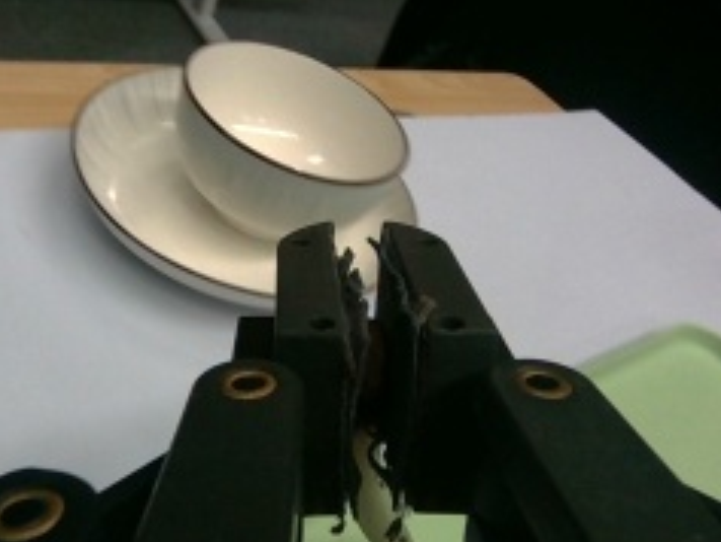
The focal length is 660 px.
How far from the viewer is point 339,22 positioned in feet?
7.319

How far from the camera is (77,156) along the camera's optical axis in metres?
0.288

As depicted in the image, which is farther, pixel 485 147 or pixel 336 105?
pixel 485 147

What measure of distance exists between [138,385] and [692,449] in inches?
11.47

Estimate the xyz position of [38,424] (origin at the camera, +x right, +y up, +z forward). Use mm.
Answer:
(-116, -56, 228)

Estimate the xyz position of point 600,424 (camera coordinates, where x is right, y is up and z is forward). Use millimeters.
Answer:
(24, -16, 70)

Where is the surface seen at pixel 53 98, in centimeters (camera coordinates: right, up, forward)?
(-19.1, 10.7, 39.0)

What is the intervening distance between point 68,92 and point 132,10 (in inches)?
61.17

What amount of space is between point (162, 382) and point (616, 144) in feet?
1.741

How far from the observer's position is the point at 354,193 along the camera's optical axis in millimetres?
289

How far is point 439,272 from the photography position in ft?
0.318

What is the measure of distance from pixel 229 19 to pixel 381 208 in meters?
1.758

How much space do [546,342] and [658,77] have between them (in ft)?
3.008

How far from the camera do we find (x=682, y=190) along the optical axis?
0.640m

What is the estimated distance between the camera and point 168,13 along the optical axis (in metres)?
1.832

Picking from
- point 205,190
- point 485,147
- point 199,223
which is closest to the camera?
point 205,190

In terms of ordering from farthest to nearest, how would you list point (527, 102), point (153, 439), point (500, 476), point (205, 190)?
1. point (527, 102)
2. point (205, 190)
3. point (153, 439)
4. point (500, 476)

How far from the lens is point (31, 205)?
0.298 metres

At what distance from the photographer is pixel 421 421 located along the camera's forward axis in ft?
0.278

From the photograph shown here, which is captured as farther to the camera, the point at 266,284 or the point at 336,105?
the point at 336,105

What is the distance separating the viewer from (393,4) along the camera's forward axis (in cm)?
257.5

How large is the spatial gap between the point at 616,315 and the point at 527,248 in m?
0.068

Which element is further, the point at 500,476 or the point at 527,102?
the point at 527,102
